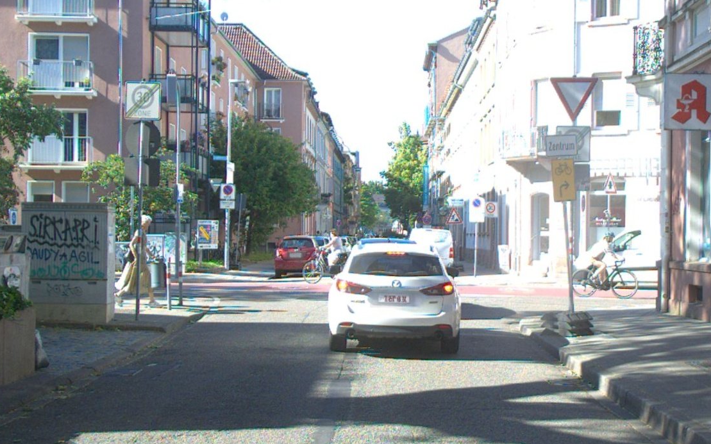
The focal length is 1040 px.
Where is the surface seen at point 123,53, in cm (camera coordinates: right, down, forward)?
(-919, -638, 4183)

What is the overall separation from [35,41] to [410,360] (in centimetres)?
3313

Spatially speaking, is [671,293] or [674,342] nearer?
[674,342]

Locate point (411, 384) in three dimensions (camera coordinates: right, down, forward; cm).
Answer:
(62, 169, 1122)

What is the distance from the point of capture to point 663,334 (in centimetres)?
1474

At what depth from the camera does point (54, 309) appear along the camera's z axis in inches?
674

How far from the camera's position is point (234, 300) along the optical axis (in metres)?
23.3

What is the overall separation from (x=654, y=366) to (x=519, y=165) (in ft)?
90.7

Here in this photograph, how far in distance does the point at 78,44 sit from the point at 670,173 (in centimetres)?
2972

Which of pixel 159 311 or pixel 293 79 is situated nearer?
pixel 159 311

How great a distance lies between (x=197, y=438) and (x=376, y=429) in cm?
145

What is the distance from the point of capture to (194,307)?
69.3 feet

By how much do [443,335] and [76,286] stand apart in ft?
21.8

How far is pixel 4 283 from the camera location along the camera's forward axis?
1239cm

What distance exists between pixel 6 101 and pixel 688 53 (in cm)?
2225

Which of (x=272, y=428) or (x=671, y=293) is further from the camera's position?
(x=671, y=293)

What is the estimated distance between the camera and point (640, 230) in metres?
31.1

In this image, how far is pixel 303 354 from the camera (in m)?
14.0

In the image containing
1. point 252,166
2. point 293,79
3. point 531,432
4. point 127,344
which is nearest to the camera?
point 531,432

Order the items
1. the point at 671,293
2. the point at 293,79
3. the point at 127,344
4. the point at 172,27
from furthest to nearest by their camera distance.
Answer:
the point at 293,79
the point at 172,27
the point at 671,293
the point at 127,344

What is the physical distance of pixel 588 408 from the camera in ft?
32.4

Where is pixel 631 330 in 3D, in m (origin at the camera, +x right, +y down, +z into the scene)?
(4.23, 1.59, 15.60)

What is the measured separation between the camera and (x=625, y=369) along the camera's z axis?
1146 cm
